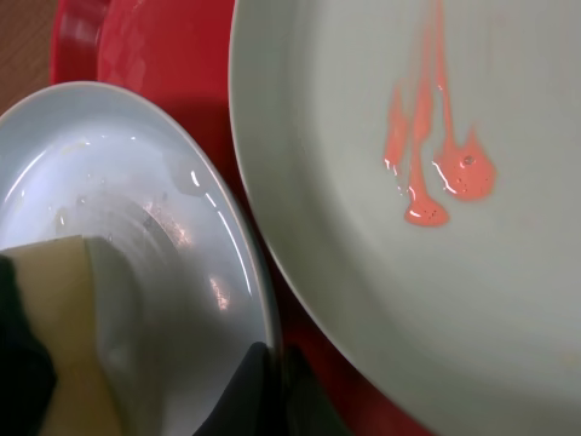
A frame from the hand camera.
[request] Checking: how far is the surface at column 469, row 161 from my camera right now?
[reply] 9.2 cm
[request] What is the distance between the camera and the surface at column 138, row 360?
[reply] 12.8 cm
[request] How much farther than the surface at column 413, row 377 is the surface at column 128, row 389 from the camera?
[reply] 4.5 cm
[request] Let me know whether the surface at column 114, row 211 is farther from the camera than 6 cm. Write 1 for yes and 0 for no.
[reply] 1
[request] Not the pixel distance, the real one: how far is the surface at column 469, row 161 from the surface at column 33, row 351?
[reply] 14.0 cm
